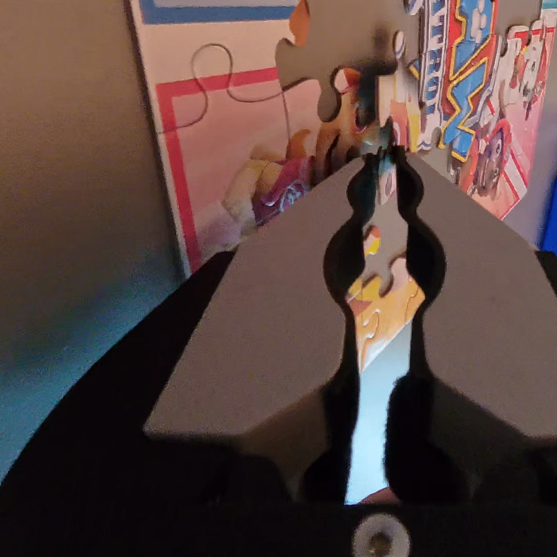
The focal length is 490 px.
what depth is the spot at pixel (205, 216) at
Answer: 4.4 inches
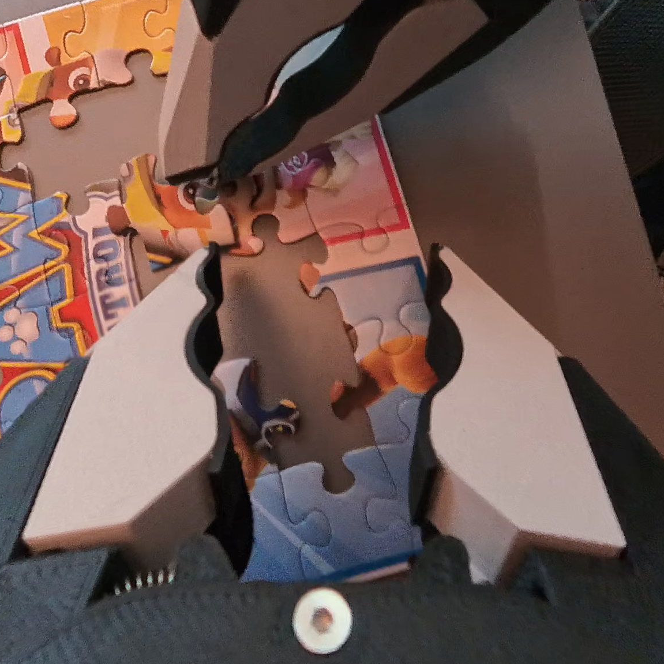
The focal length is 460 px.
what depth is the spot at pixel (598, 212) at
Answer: 6.4 inches
